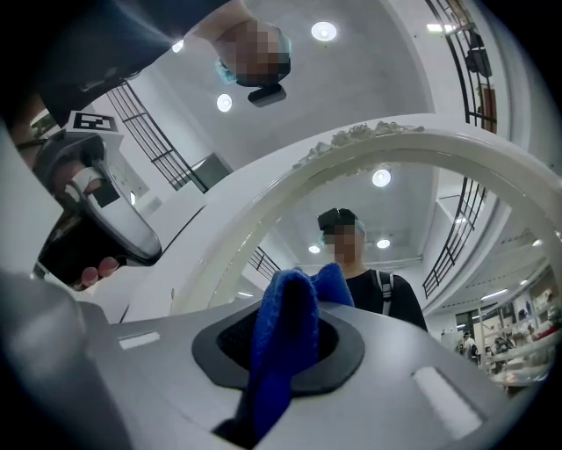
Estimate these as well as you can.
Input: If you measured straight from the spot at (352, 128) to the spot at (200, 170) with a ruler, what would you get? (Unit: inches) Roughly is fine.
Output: 173 inches
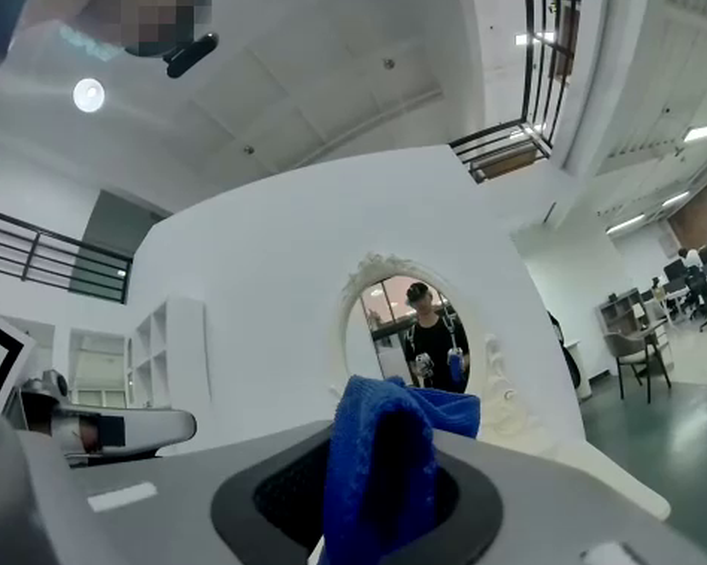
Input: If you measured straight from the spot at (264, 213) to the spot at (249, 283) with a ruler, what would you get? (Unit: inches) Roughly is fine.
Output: 18 inches
